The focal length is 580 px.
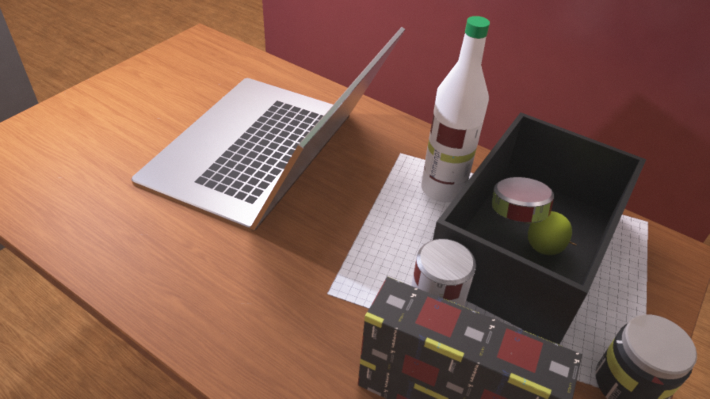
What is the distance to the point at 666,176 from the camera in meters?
1.131

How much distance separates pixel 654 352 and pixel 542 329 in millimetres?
142

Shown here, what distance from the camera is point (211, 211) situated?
0.898 metres

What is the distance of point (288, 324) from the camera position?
771 millimetres

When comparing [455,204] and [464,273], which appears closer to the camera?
[464,273]

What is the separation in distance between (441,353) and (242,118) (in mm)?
643

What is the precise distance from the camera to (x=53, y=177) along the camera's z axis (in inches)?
37.44

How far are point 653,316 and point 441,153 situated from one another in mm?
365

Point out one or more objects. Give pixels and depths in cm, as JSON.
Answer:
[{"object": "laptop", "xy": [251, 148], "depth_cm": 101.0}, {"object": "jar", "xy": [646, 360], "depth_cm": 64.1}, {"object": "can", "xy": [522, 200], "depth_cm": 81.3}, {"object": "bottle", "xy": [457, 119], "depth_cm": 83.5}]

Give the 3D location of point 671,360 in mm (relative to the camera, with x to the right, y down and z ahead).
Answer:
(352, 179, 642)

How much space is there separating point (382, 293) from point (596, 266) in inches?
10.98

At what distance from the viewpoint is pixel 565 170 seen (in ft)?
3.100

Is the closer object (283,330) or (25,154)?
(283,330)

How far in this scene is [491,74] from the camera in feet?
4.036

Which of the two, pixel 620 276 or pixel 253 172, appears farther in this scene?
pixel 253 172

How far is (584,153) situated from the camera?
90.8cm

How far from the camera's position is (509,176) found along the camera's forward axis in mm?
1000

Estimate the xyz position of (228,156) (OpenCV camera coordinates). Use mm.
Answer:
(-217, -74, 991)
